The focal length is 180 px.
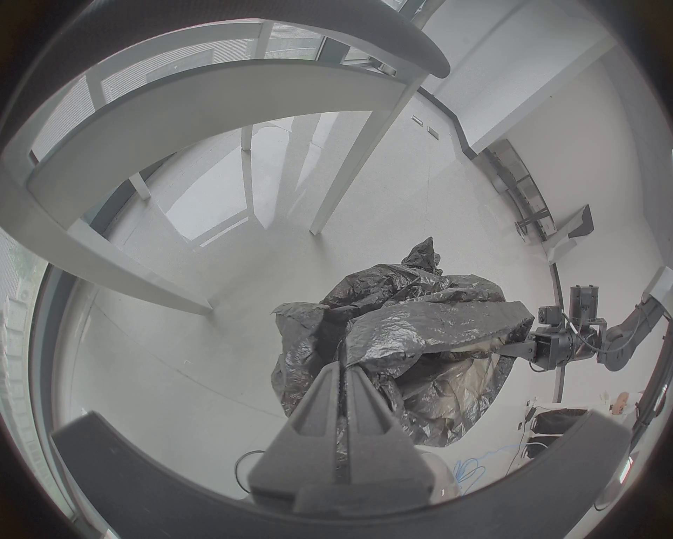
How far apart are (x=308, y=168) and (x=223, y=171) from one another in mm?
271

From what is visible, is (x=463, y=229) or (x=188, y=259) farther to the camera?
(x=463, y=229)

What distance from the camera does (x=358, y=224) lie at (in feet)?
1.839

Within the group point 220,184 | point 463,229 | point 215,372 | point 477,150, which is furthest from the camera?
point 477,150

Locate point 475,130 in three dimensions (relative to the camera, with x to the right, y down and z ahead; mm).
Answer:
(1398, -1430, 1277)

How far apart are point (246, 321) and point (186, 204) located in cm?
34.4

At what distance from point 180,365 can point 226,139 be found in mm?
668

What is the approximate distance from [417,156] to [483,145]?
3.625 ft

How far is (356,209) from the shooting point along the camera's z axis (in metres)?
0.577

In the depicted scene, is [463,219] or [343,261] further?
[463,219]

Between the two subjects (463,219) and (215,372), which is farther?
(463,219)

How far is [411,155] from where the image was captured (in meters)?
0.856

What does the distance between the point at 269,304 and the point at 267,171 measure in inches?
15.61

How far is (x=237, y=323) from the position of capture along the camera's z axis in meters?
0.359

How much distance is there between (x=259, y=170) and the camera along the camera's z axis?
48.1cm

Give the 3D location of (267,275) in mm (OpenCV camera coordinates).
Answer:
(-166, 12, 414)

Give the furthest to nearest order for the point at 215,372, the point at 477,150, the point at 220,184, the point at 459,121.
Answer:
the point at 459,121 → the point at 477,150 → the point at 220,184 → the point at 215,372

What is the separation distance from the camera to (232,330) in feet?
1.148

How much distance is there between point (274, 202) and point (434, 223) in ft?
2.144

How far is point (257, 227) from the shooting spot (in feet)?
1.427

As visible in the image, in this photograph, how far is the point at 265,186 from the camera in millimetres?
476

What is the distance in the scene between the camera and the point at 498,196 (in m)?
1.418

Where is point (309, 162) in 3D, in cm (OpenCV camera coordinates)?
(-9.9, -37.0, 56.4)
